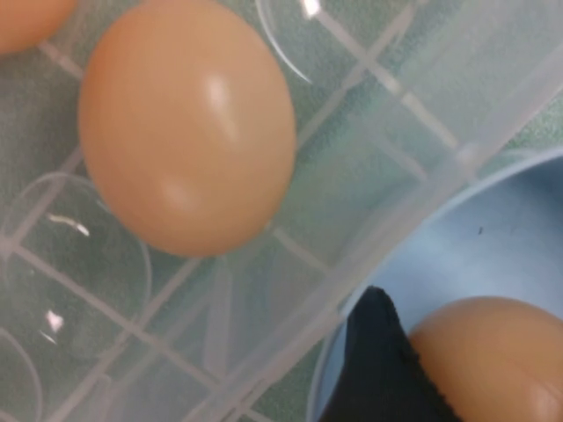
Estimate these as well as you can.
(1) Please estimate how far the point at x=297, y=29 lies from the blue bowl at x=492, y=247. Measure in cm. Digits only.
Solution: 7.7
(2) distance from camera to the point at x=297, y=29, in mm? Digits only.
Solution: 145
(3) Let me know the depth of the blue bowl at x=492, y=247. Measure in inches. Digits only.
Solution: 5.5
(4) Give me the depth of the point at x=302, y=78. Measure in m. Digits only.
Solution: 0.148
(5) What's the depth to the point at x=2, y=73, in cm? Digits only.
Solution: 14.3
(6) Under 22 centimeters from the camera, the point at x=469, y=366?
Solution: Yep.
